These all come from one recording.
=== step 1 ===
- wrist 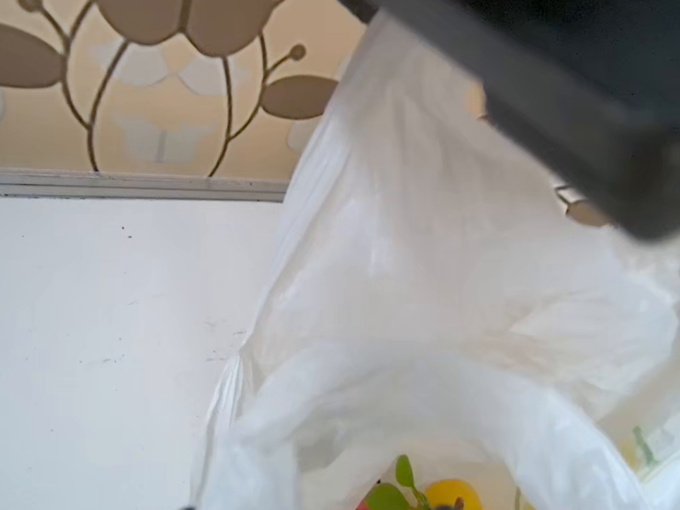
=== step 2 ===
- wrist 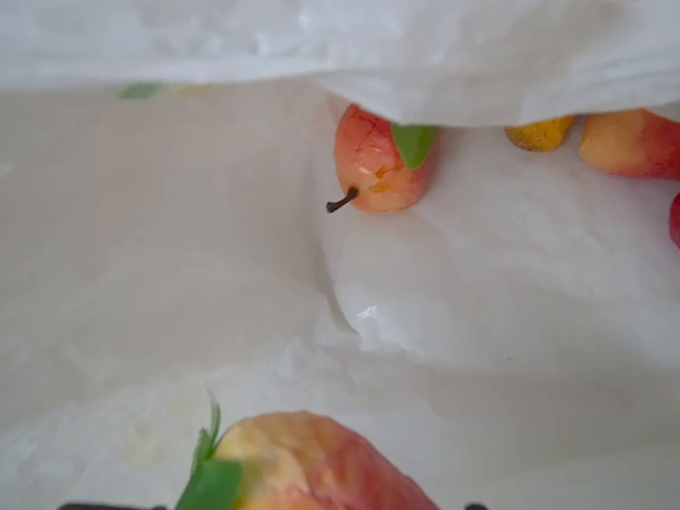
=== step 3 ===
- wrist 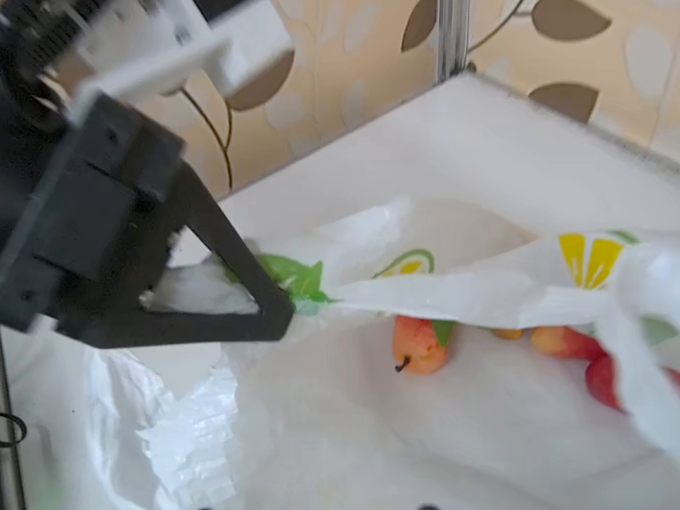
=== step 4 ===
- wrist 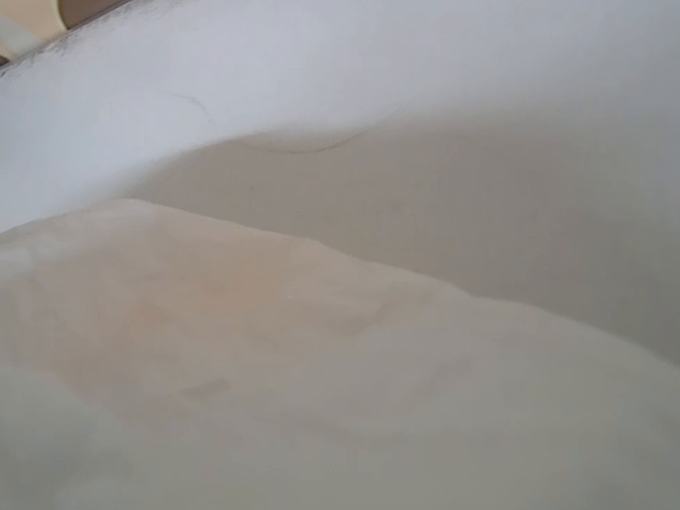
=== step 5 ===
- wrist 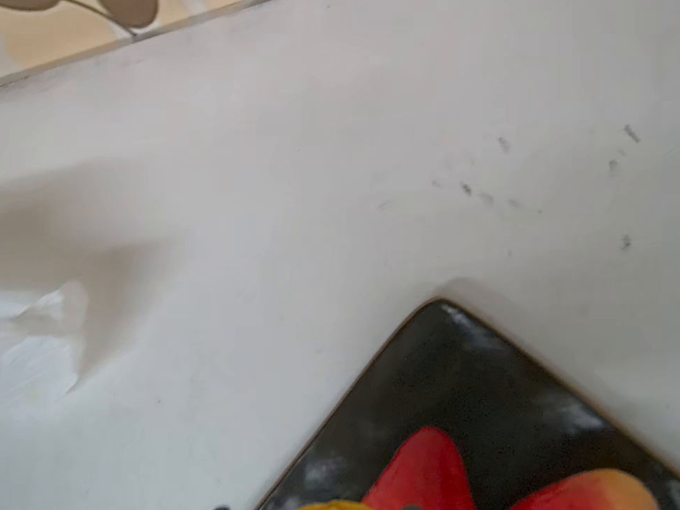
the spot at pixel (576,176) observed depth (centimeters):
29.0
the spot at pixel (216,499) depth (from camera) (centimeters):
27.1
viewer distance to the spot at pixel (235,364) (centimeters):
30.1
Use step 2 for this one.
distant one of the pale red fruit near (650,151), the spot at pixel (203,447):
pale red fruit near (650,151)
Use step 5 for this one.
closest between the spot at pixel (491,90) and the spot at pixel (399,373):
spot at pixel (399,373)
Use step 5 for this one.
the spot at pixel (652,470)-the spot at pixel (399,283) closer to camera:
spot at pixel (652,470)
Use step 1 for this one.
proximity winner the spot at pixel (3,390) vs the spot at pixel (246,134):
spot at pixel (3,390)
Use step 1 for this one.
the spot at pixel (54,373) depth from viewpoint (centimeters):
33.6
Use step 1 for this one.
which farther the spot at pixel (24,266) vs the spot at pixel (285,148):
spot at pixel (285,148)
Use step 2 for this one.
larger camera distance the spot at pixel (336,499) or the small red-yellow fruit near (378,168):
small red-yellow fruit near (378,168)
